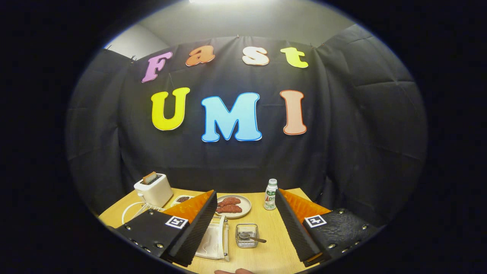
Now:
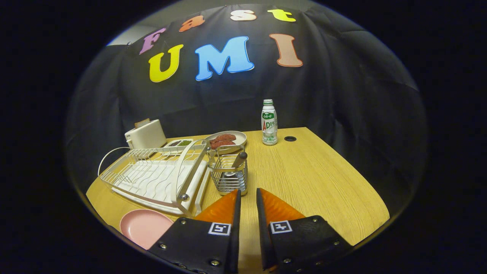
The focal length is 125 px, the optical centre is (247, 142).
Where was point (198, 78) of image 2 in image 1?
[204, 139]
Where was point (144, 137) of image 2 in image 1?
[155, 194]
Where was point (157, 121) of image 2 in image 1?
[164, 176]
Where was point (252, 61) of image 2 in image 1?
[260, 130]
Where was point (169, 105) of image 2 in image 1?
[174, 159]
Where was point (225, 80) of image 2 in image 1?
[232, 146]
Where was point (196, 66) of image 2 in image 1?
[202, 121]
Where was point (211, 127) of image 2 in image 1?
[215, 186]
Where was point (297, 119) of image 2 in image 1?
[293, 181]
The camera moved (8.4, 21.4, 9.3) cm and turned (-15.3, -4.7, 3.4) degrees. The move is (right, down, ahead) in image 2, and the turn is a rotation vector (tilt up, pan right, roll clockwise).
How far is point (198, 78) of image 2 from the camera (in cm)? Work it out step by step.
In image 1: (204, 139)
Lens distortion: too large to triangulate
Estimated depth ≈ 56.8 cm
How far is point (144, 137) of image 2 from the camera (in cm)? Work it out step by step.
In image 1: (155, 194)
Lens distortion: too large to triangulate
Estimated depth ≈ 42.5 cm
